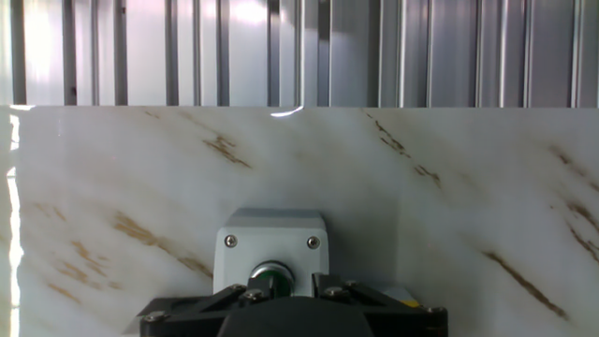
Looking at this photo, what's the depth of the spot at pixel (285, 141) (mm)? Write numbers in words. Three hundred thirty-five millimetres.
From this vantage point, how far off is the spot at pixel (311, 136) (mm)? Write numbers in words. Three hundred thirty-five millimetres.
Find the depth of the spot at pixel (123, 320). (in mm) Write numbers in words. Three hundred forty-two millimetres.
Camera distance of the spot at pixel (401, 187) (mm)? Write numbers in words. Three hundred thirty-nine millimetres.
